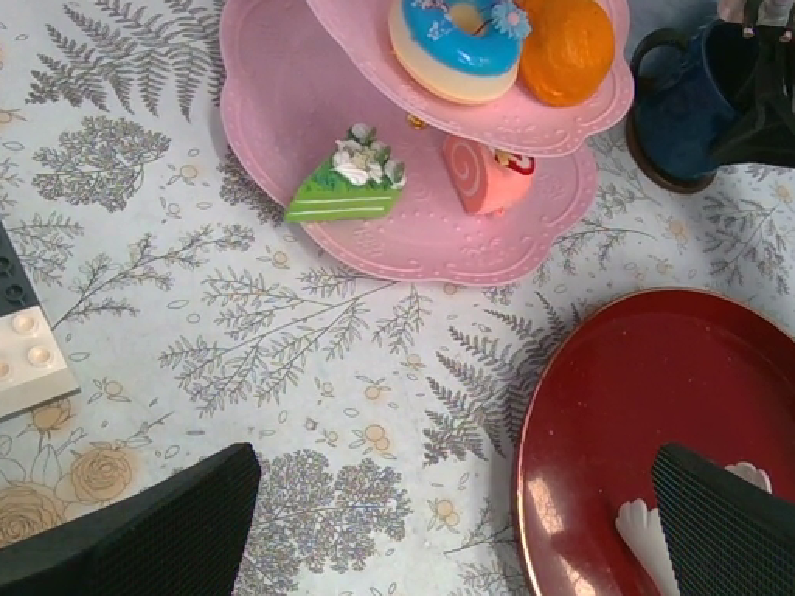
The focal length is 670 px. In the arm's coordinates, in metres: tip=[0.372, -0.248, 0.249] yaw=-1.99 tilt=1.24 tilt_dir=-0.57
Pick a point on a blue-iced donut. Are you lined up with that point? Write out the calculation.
Blue-iced donut: pixel (461, 64)
Going straight down, the gripper lands at: (293, 537)
Error right in the picture ≈ 0.039 m
Error up in the picture ≈ 0.209 m
Picture right, in the arm's axes = (cos(yaw), sin(yaw)) = (cos(-1.99), sin(-1.99)) = (-0.407, -0.913)
Picture up, in the arm's axes = (-sin(yaw), cos(yaw)) = (0.913, -0.407)
Move = error right × picture right + error up × picture up = 0.039 × (-0.407, -0.913) + 0.209 × (0.913, -0.407) = (0.175, -0.121) m
New position = tip + move = (0.372, -0.248) + (0.175, -0.121) = (0.547, -0.369) m
Length of the move = √(0.175² + (-0.121)²) = 0.213 m
Lined up (within 0.02 m)? 0.213 ≥ 0.02, so no
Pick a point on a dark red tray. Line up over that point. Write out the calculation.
Dark red tray: pixel (676, 368)
Going straight down, the gripper lands at: (293, 537)
Error right in the picture ≈ 0.259 m
Error up in the picture ≈ 0.126 m
Picture right, in the arm's axes = (cos(yaw), sin(yaw)) = (cos(-1.99), sin(-1.99)) = (-0.407, -0.913)
Picture up, in the arm's axes = (-sin(yaw), cos(yaw)) = (0.913, -0.407)
Move = error right × picture right + error up × picture up = 0.259 × (-0.407, -0.913) + 0.126 × (0.913, -0.407) = (0.010, -0.288) m
New position = tip + move = (0.372, -0.248) + (0.010, -0.288) = (0.382, -0.536) m
Length of the move = √(0.010² + (-0.288)²) = 0.288 m
Already lined up (within 0.02 m)? 0.288 ≥ 0.02, so no
